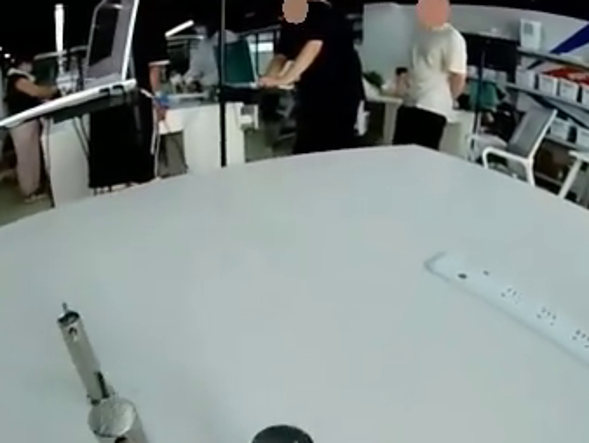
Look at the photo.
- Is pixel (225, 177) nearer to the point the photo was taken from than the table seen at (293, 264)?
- no
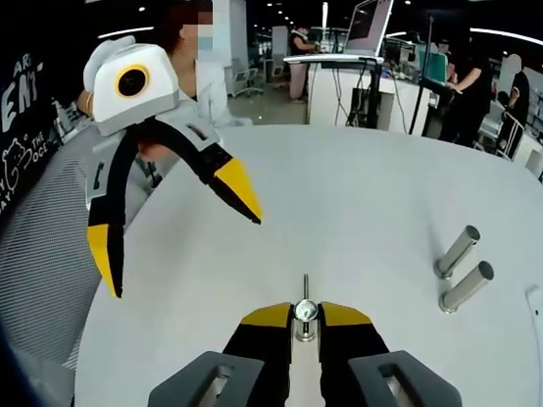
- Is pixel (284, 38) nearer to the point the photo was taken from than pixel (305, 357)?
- no
